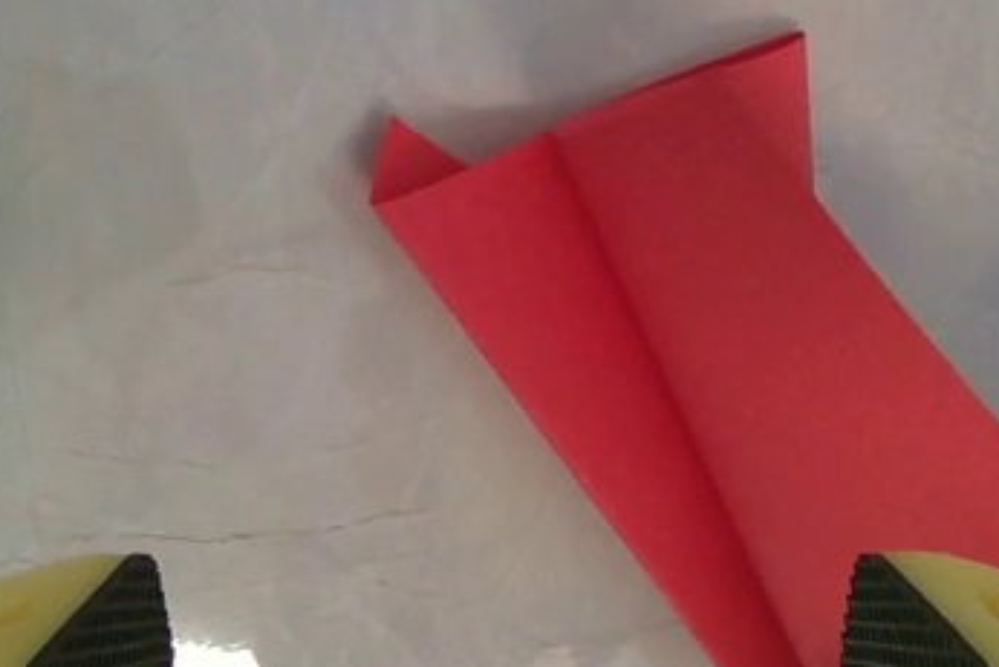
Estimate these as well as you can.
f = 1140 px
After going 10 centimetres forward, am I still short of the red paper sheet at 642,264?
No.
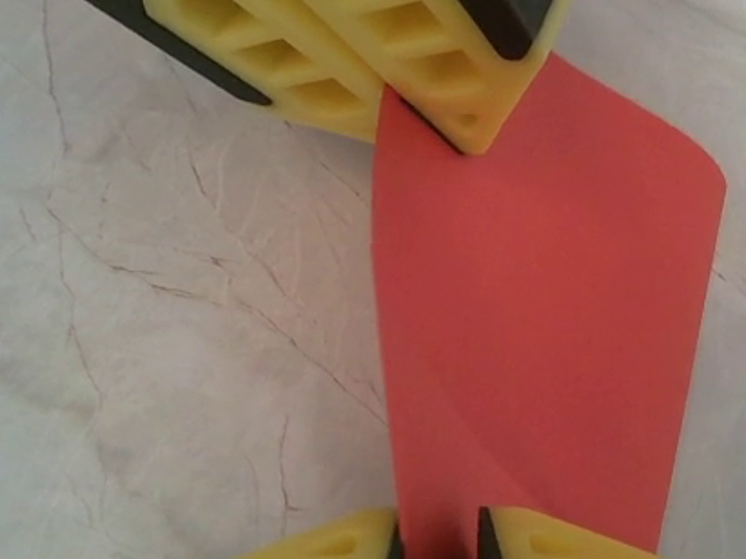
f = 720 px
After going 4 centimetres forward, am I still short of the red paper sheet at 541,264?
Yes.
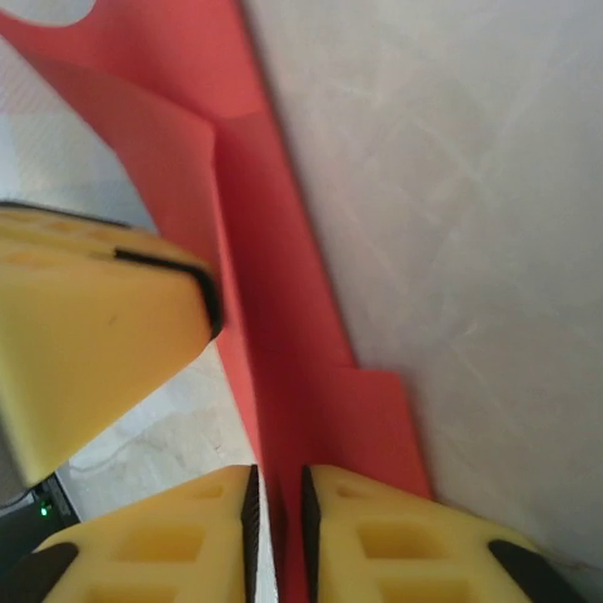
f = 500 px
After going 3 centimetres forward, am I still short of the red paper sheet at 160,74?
Yes.
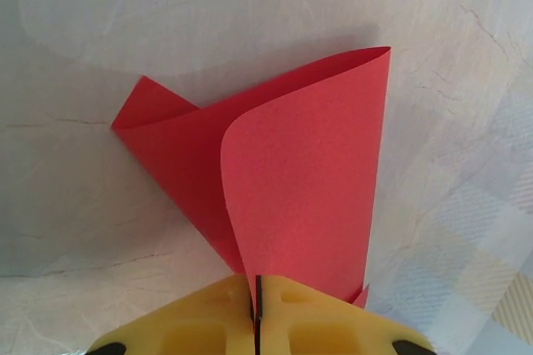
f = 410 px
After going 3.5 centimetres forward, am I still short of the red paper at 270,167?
No.
